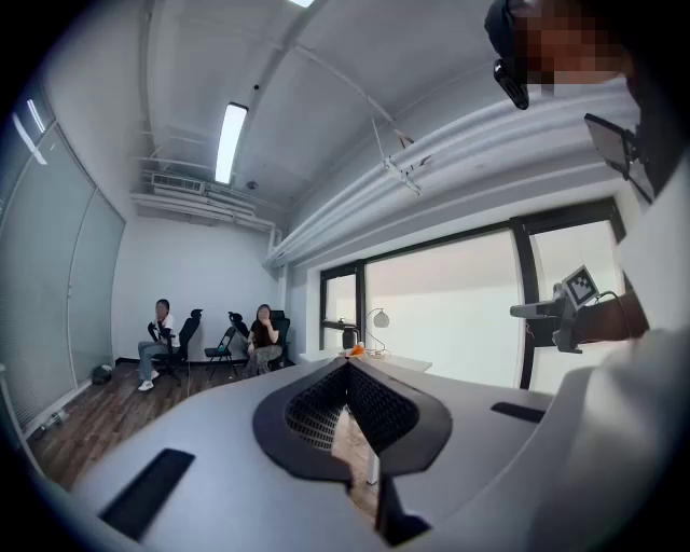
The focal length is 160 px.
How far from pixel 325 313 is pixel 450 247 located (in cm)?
209.4

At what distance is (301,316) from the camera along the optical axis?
2.711 m

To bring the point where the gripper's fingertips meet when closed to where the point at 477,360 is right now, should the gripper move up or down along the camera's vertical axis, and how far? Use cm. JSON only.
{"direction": "down", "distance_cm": 63.2}

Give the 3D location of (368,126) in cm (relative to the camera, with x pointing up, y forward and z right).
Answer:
(184.7, 156.4, 27.9)

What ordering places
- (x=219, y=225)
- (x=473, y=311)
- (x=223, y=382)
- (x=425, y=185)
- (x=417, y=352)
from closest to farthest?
(x=425, y=185) → (x=473, y=311) → (x=417, y=352) → (x=223, y=382) → (x=219, y=225)

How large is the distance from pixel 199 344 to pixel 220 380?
32.31 inches

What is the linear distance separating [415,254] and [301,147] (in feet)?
6.833

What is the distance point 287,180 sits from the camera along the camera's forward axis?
250.2cm

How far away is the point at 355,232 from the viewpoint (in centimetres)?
186.6

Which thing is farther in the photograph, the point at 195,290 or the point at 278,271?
the point at 278,271

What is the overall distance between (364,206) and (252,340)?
2.220 metres

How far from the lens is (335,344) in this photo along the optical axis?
8.063ft

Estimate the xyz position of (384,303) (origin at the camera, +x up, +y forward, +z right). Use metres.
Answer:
(-0.307, 1.866, 0.456)

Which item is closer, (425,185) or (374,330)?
(425,185)

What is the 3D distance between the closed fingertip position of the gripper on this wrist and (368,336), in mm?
2029

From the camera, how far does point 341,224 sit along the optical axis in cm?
157.9

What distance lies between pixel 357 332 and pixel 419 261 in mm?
956

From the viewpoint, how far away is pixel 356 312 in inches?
81.28

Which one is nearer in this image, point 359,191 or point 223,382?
point 359,191

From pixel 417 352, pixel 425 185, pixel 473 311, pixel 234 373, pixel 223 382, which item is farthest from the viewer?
pixel 234 373

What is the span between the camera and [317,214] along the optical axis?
146.4 cm

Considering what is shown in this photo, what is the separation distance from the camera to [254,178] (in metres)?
2.351

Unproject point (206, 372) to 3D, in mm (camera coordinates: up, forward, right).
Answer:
(-1566, 1962, -2278)

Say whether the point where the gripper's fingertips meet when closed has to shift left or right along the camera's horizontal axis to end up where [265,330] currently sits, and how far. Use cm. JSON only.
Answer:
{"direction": "left", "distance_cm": 112.5}

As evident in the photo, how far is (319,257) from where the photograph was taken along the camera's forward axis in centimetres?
243.5

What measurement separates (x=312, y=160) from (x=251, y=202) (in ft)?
5.017

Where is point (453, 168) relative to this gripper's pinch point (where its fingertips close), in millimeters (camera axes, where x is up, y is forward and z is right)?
(730, 683, 663)
